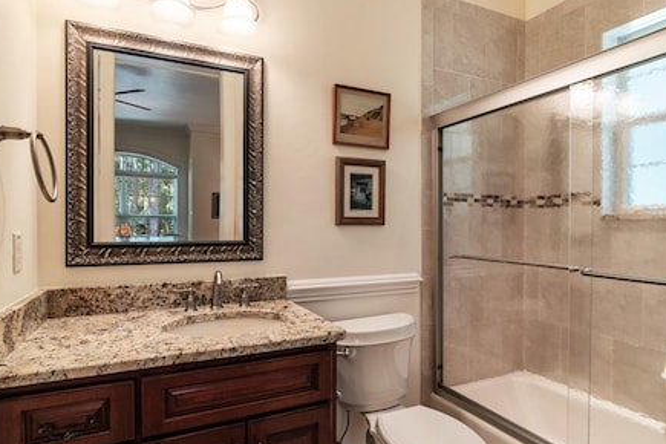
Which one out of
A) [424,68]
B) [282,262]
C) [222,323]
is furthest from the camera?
[424,68]

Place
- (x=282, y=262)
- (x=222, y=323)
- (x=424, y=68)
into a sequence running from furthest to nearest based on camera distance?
(x=424, y=68), (x=282, y=262), (x=222, y=323)

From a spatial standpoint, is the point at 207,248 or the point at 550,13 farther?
the point at 550,13

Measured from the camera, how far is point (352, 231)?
1.89 meters

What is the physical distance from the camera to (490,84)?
2311mm

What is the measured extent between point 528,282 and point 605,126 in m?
0.92

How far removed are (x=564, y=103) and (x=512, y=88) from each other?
0.44 metres

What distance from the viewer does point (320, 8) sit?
182 centimetres

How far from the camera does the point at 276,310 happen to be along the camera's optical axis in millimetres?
1515

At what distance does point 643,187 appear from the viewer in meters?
1.90

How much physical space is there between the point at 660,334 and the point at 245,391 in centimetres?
188

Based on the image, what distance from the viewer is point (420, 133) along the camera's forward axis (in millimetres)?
2066

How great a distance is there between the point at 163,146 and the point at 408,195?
1198 mm

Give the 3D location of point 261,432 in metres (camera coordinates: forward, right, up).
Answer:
(1.12, -0.21, -0.62)

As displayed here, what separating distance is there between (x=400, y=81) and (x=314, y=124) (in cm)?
56

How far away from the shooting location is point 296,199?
1.76 m

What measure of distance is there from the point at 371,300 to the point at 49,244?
1364 mm

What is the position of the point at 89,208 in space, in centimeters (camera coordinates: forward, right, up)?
(140, -90, 5)

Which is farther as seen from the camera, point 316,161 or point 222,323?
point 316,161

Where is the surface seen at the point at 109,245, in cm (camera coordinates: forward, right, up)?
(143, -85, -9)

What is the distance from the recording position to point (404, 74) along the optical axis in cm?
203

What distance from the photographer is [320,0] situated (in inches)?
71.6
